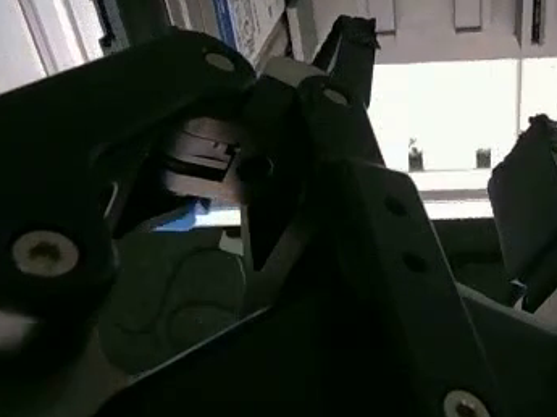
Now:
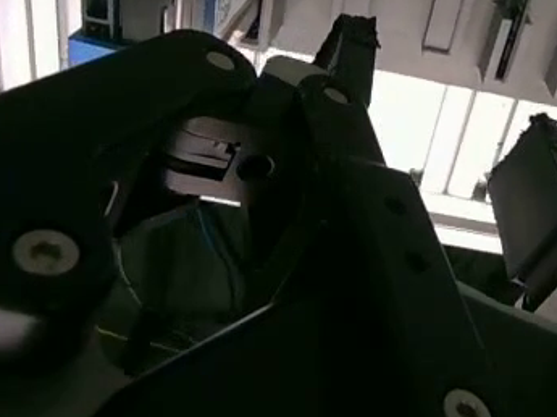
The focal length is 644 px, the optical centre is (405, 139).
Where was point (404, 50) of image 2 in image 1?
[438, 37]
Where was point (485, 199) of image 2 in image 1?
out of view
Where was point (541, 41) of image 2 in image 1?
out of view
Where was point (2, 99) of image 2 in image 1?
on the gripper
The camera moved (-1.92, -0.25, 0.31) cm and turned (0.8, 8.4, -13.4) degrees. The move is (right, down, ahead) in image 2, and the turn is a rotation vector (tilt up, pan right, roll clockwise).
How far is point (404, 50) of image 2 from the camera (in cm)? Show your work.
In image 1: (438, 37)
Lens distortion: small
With the camera's turn undone = (438, 37) rotated by (-0.8, -8.4, 13.4) degrees = (366, 45)
Disparity in x = 366 - 404 = -38 px
Pixels from centre = 366 - 405 = -39 px
Depth = (focal length * move right - pixels from centre * move ahead) / disparity = (644 * (-1.92) - (-39) * 0.31) / (-38) = (-1236.48 - (-12.09)) / (-38) = -1224.39 / (-38) = 32.2 cm
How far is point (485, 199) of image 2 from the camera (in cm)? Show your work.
In image 1: out of view, so can't triangulate
Depth by eye: about 38.6 cm
